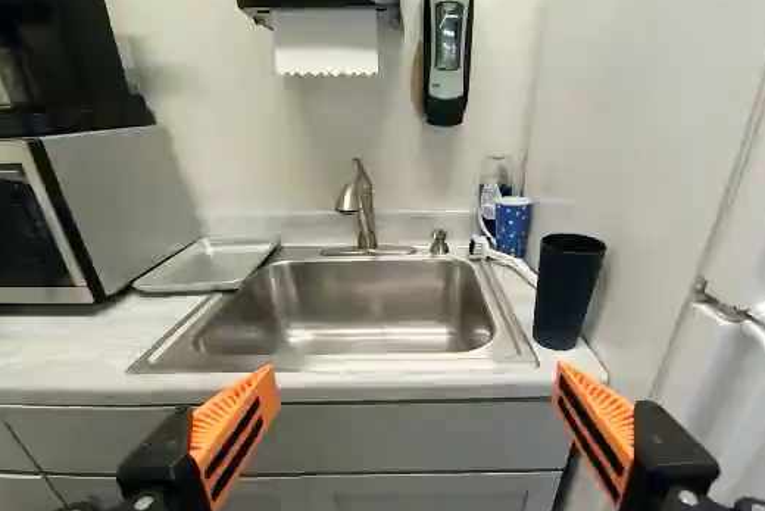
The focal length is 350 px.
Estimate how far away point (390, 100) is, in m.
0.863
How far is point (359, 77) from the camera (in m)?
0.838
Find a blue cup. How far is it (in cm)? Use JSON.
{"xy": [511, 226], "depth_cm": 82.8}
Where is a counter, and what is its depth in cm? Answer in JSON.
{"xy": [61, 355], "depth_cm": 55.7}
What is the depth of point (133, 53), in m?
0.790
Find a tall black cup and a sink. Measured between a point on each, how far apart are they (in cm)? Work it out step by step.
Tall black cup: pixel (570, 292), depth ≈ 50.6 cm
Sink: pixel (347, 364), depth ≈ 53.2 cm
Gap in the image plane ≈ 34.5 cm
Depth gap = 53.2 - 50.6 = 2.6 cm
Straight-line distance = √(gap in the image plane² + depth gap²) = √(34.5² + 2.6²) = 34.6 cm
